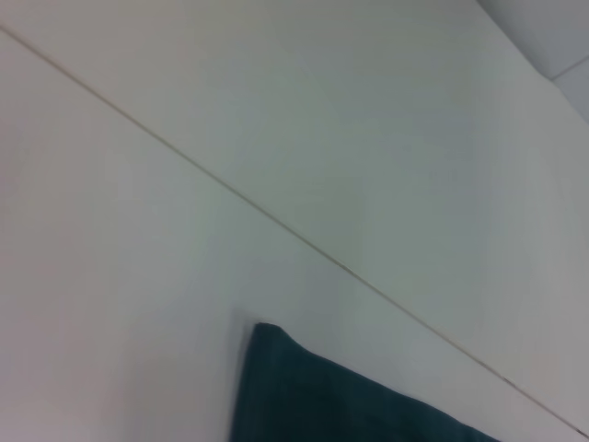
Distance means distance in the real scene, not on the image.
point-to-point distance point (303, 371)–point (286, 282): 5.1cm
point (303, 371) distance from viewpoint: 28.9cm
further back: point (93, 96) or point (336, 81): point (336, 81)
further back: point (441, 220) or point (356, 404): point (441, 220)
